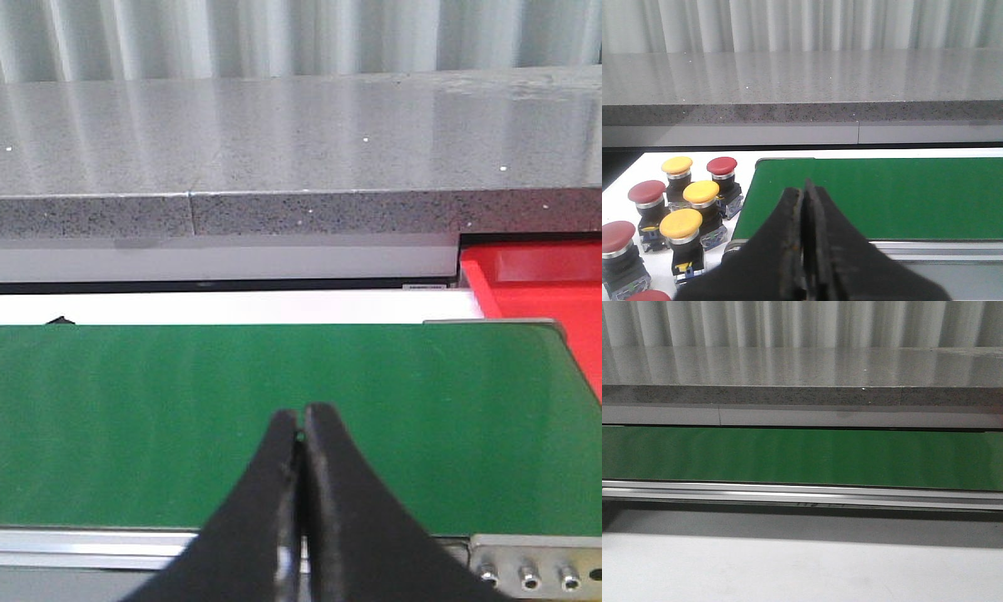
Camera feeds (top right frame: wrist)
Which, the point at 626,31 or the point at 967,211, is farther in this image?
the point at 626,31

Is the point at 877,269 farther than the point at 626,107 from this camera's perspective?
No

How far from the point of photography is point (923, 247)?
0.880ft

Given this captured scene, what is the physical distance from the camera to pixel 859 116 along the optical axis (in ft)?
1.840

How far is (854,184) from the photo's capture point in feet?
1.162

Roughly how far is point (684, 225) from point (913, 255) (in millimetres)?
209

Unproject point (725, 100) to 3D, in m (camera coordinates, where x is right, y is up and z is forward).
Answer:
(-0.146, 0.069, 0.582)

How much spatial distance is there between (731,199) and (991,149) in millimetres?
475

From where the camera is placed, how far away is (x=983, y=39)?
988 mm

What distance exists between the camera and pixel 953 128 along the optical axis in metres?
0.570

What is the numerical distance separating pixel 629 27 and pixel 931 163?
3.328 ft

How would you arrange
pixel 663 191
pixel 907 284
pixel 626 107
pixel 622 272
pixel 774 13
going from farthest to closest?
pixel 774 13
pixel 626 107
pixel 663 191
pixel 622 272
pixel 907 284

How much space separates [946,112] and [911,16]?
1.743 feet

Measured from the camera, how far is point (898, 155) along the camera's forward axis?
562mm

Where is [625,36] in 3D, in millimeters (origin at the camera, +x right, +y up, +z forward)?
(-577, 325, 1007)

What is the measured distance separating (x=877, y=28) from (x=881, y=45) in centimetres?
5.2

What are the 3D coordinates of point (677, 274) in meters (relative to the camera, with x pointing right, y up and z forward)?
(-0.118, -0.130, 0.292)

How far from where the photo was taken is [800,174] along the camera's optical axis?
0.376 metres

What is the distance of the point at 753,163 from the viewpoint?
1.799 ft

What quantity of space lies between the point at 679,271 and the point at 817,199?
9.75 inches

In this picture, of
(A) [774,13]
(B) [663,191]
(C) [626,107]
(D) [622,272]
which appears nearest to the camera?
(D) [622,272]

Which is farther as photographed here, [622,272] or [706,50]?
[706,50]

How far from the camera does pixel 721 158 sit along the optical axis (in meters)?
0.408
